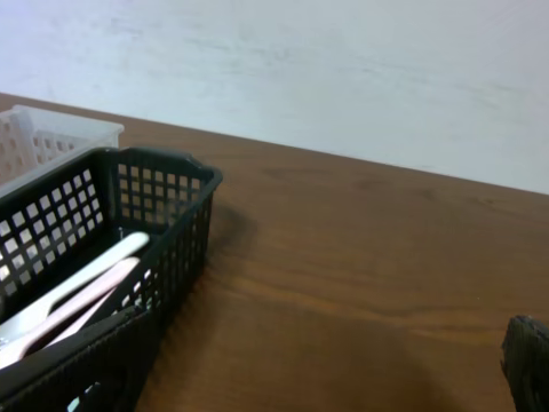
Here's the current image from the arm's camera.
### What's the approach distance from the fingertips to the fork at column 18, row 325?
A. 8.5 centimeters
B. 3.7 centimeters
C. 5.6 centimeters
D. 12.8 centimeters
D

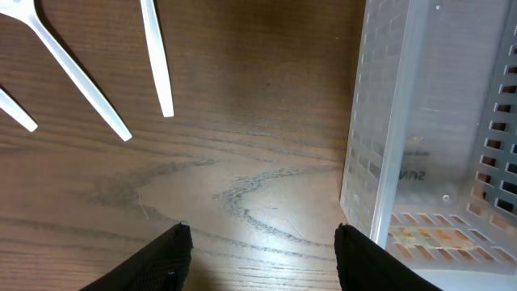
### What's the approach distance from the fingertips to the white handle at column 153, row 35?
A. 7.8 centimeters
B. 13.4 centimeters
B

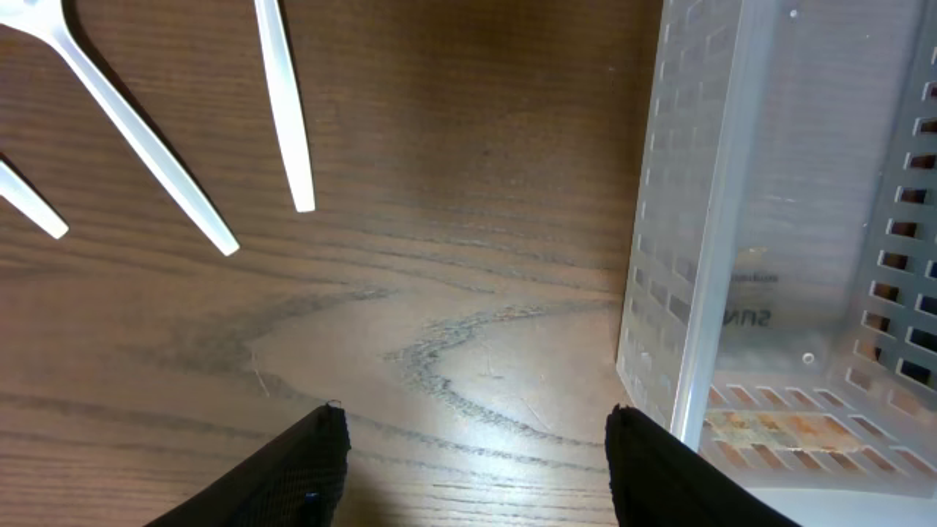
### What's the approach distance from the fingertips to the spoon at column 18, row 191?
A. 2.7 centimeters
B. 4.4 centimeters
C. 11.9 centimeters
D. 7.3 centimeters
C

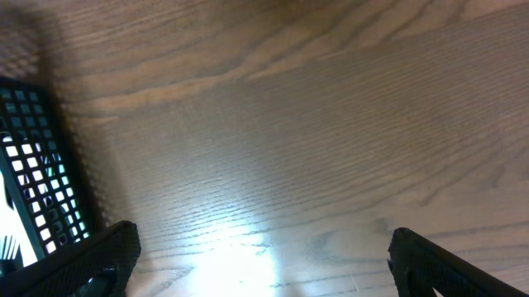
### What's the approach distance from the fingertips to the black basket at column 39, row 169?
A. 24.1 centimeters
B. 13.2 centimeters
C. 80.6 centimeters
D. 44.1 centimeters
B

